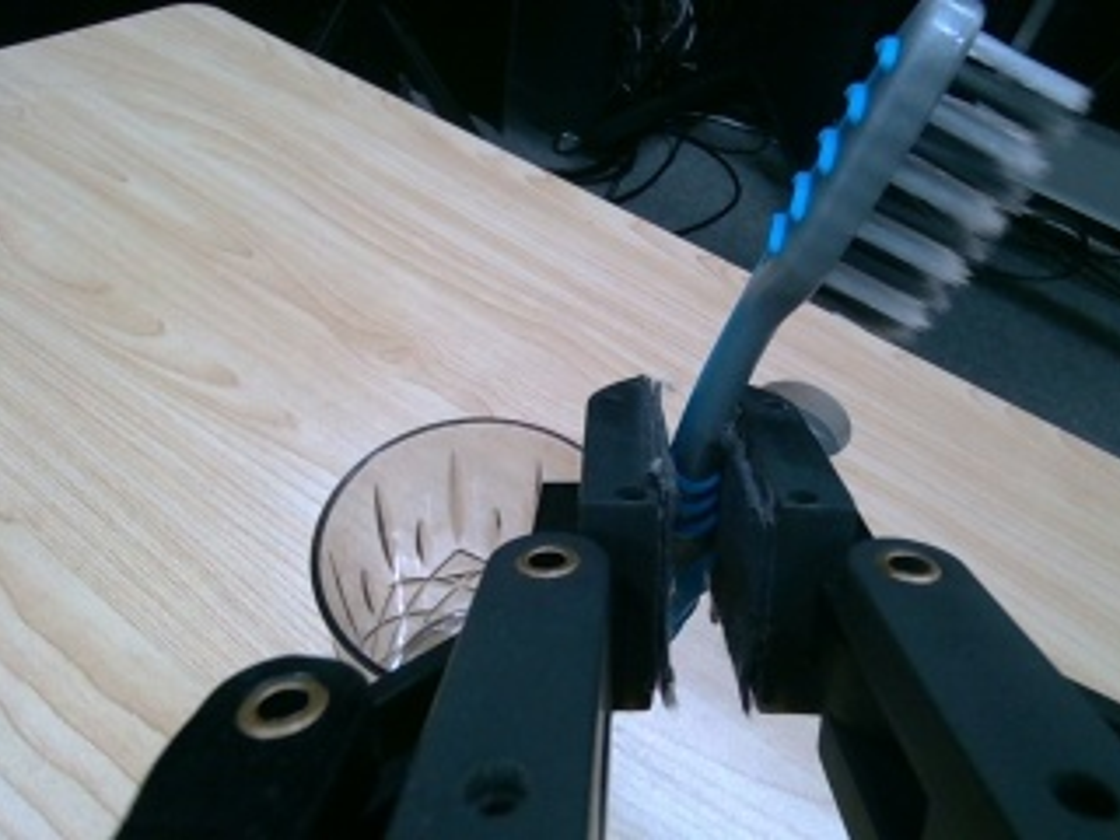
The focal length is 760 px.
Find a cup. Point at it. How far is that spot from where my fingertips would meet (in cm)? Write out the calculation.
Where the fingertips would meet: at (681, 463), depth ≈ 11.2 cm
Cup: at (435, 498), depth ≈ 20.9 cm
Forward = object depth − fingertip depth = 20.9 − 11.2 = 9.7 cm
Right of the fingertips ≈ -6.0 cm
Down from the fingertips ≈ 1.5 cm
Straight-line distance = √(forward² + right² + down²) = √(9.7² + (-6.0)² + 1.5²) = 11.5 cm
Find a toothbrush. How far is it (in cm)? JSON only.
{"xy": [929, 166], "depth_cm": 7.6}
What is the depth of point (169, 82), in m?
0.492
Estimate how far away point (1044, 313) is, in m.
1.574
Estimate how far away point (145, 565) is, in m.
0.269
